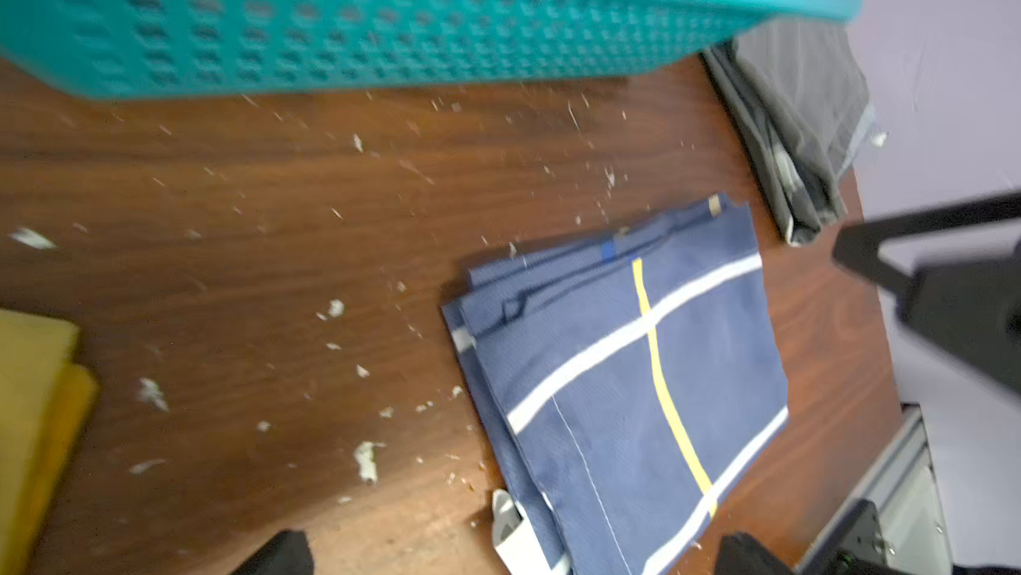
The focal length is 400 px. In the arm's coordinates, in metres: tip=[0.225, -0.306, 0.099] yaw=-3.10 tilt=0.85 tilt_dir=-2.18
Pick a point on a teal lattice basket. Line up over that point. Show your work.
Teal lattice basket: pixel (132, 8)
Going straight down, the gripper lands at: (397, 456)
Error right in the image ≈ -0.083 m
Error up in the image ≈ 0.104 m
Image right, in the arm's axes = (cos(yaw), sin(yaw)) = (cos(-3.10), sin(-3.10)) = (-0.999, -0.042)
Image up, in the arm's axes = (-sin(yaw), cos(yaw)) = (0.042, -0.999)
Move = error right × image right + error up × image up = -0.083 × (-0.999, -0.042) + 0.104 × (0.042, -0.999) = (0.087, -0.100) m
Target = tip + move = (0.225, -0.306) + (0.087, -0.100) = (0.312, -0.406) m
Distance to move = √(0.087² + (-0.100)²) = 0.133 m
Lined up before moving (within 0.02 m)? 0.133 ≥ 0.02, so no
